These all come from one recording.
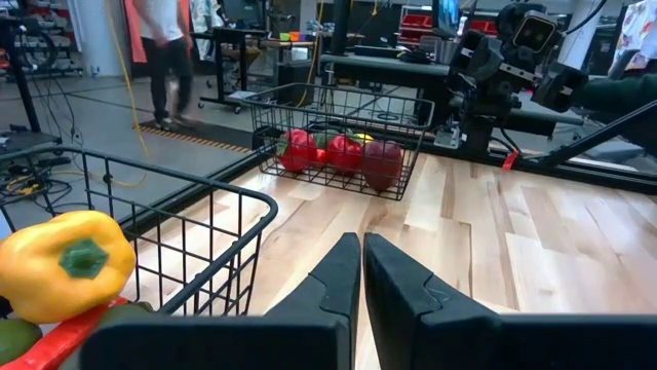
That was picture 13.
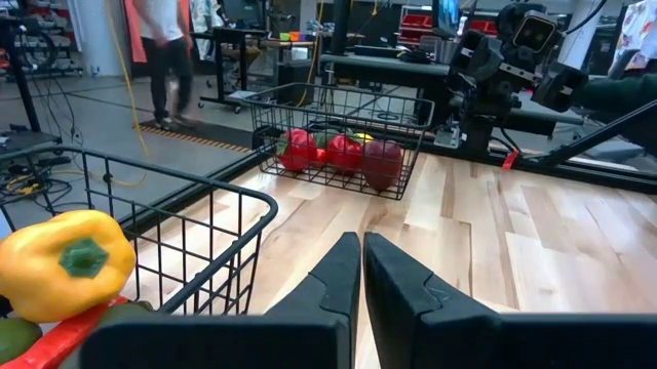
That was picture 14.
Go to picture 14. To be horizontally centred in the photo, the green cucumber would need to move right.
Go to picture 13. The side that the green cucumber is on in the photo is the left.
